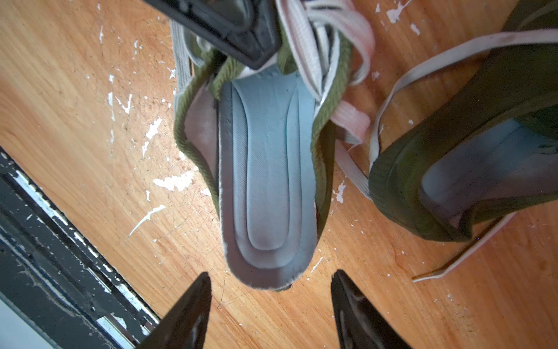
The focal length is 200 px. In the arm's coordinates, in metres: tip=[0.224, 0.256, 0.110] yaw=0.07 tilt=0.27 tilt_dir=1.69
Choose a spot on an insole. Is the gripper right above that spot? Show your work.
Insole: pixel (258, 159)
Spot straight below the gripper: (275, 205)
Gap right in the image: about -0.009 m
Gap up in the image: about 0.052 m
Image right, in the arm's axes = (cos(yaw), sin(yaw)) = (cos(0.07), sin(0.07)) = (0.998, 0.070)
Image up, in the arm's axes = (-sin(yaw), cos(yaw)) = (-0.070, 0.998)
Move = gap right * image right + gap up * image up = -0.009 * (0.998, 0.070) + 0.052 * (-0.070, 0.998) = (-0.013, 0.051) m
Goal = tip + move = (0.224, 0.256) + (-0.013, 0.051) = (0.211, 0.307) m
Length of the move = sqrt((-0.013)^2 + 0.051^2) = 0.053 m
Lined up (within 0.02 m)? 0.053 >= 0.02, so no
